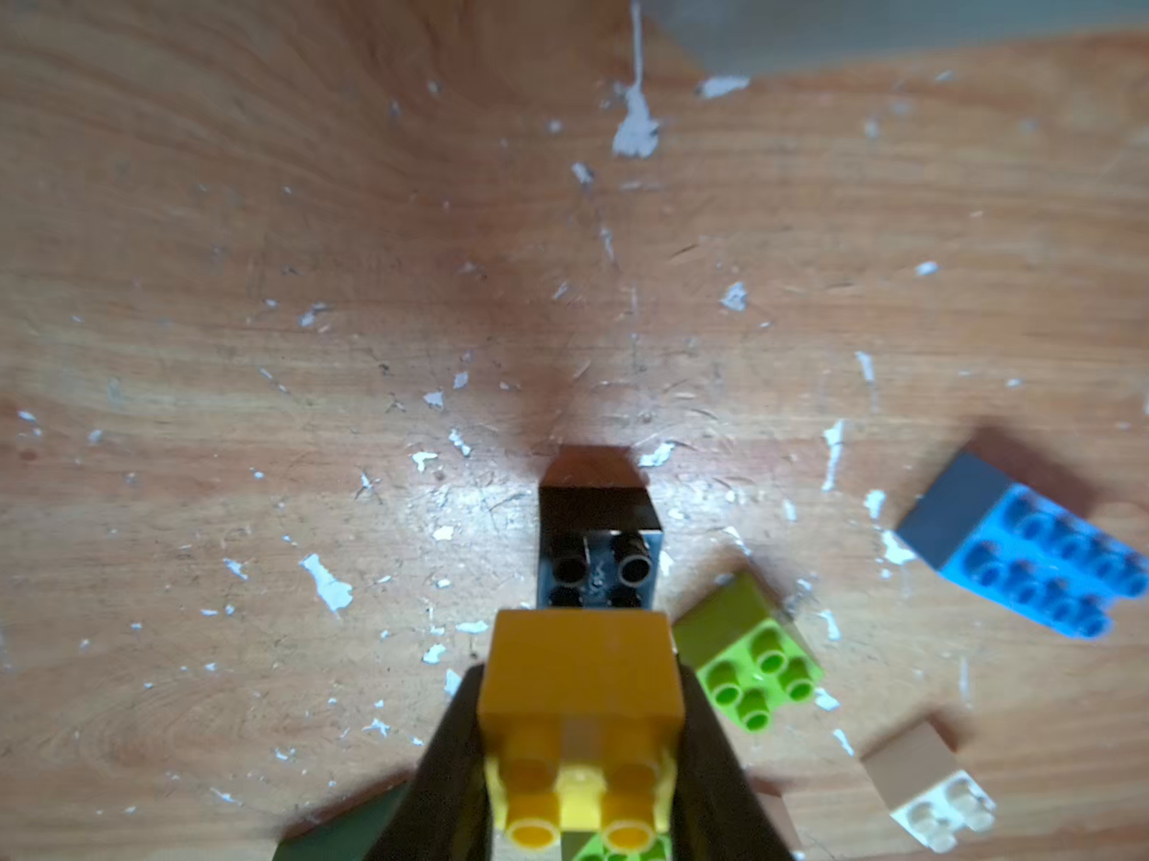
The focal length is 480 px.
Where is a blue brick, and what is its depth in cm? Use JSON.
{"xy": [986, 530], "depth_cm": 13.5}
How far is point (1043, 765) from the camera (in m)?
0.217
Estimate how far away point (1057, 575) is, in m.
0.145
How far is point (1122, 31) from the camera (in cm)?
10.8
